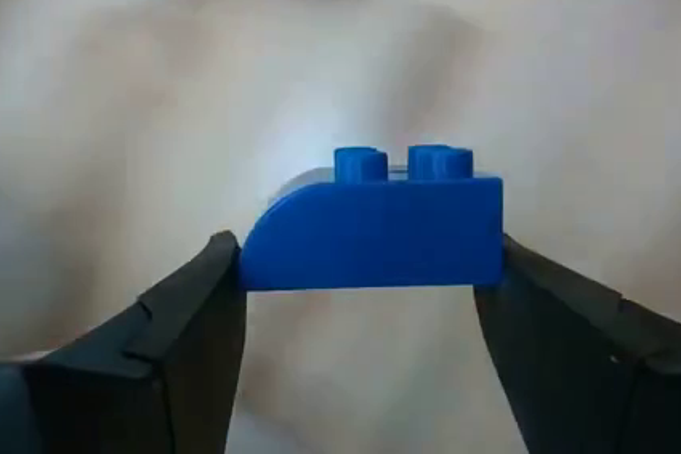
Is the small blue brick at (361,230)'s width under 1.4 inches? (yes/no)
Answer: yes
